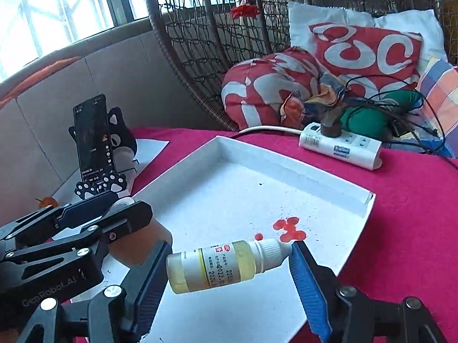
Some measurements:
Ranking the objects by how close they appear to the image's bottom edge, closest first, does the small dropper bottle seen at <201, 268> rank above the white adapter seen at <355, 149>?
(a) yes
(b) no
(a)
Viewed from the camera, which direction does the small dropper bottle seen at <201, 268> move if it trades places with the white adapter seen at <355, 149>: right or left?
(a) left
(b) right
(b)
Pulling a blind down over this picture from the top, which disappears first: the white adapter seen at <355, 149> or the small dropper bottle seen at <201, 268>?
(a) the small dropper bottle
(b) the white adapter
(b)
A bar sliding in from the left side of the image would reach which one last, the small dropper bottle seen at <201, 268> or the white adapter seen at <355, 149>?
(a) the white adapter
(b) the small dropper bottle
(a)
